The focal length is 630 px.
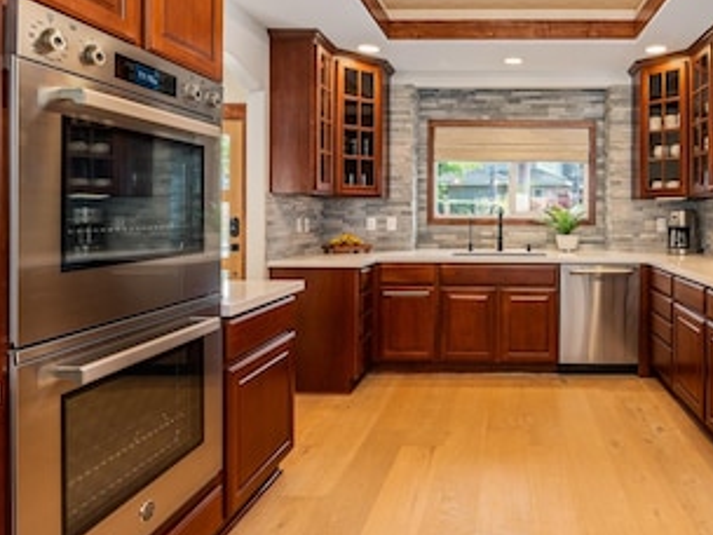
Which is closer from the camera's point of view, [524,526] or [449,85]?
[524,526]

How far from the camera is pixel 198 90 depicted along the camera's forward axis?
7.14 ft

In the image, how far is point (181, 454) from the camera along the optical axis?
218 centimetres

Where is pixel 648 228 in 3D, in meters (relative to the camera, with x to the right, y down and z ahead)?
(2.40, -0.31, 4.80)

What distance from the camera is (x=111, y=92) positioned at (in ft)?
5.85

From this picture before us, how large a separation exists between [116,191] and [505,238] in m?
3.91

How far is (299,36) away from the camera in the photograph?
14.2 ft

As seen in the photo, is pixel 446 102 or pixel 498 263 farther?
pixel 446 102

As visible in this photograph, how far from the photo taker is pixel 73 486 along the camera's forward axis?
5.69 ft

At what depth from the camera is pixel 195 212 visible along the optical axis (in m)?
2.23

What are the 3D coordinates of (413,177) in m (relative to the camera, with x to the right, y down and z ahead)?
(0.51, -0.76, 5.27)

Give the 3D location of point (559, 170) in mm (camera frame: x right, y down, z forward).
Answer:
(1731, -829, 5102)

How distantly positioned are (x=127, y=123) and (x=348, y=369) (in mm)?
2678

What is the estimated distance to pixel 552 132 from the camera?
506cm

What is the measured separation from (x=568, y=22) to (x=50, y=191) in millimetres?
3438

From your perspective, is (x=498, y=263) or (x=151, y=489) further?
(x=498, y=263)

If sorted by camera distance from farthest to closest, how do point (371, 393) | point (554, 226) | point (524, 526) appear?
1. point (554, 226)
2. point (371, 393)
3. point (524, 526)

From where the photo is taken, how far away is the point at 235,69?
416 centimetres

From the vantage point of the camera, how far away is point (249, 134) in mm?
4459

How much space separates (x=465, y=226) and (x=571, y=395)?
6.26 feet

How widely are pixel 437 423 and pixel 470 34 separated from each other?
8.21 ft

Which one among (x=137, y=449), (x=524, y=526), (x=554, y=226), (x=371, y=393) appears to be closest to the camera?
(x=137, y=449)

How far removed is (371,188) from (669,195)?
7.47ft
